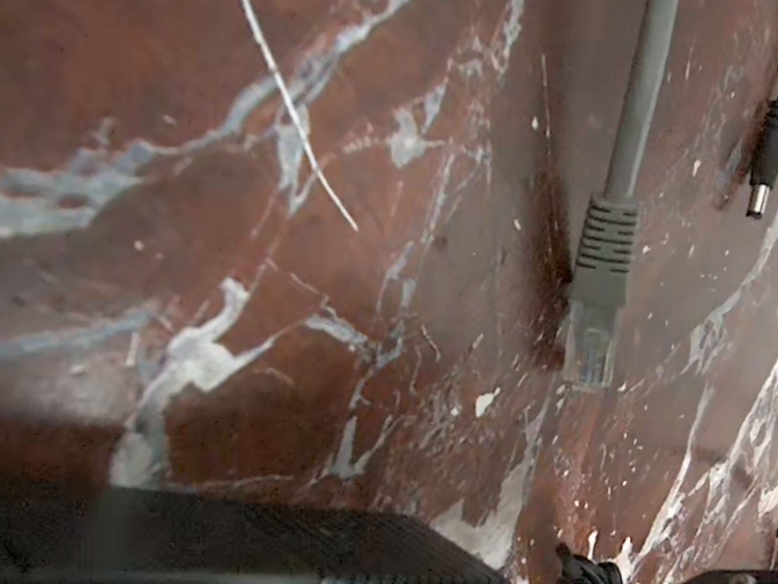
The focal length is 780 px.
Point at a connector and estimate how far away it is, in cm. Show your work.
Location: (613, 216)
Edges: (582, 386), (615, 199)
Apparent size = sqrt((615 - 582)^2 + (386 - 199)^2) = 190 px
Physical size ≈ 4.2 cm
Depth = focal length * physical size / apparent size = 780 * 4.2 / 190 = 17.2 cm
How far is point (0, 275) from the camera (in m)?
0.09
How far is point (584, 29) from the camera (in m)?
0.16
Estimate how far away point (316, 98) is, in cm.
11.2
